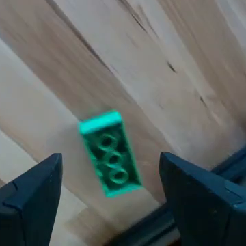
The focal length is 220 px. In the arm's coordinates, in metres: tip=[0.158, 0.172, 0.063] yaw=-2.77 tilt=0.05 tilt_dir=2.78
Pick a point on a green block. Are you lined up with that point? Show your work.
Green block: at (110, 161)
Where the gripper would land: (102, 117)
Offset right in the image ≈ 0.006 m
Offset up in the image ≈ -0.036 m
Image right, in the arm's axes = (cos(yaw), sin(yaw)) = (cos(-2.77), sin(-2.77)) = (-0.932, -0.363)
Image up, in the arm's axes = (-sin(yaw), cos(yaw)) = (0.363, -0.932)
Move = offset right · image right + offset up · image up = 0.006 · (-0.932, -0.363) + (-0.036) · (0.363, -0.932) = (-0.019, 0.031) m
Target = tip + move = (0.158, 0.172) + (-0.019, 0.031) = (0.139, 0.203) m
Length of the move = √((-0.019)² + 0.031²) = 0.036 m
Lined up (within 0.02 m)? 0.036 ≥ 0.02, so no
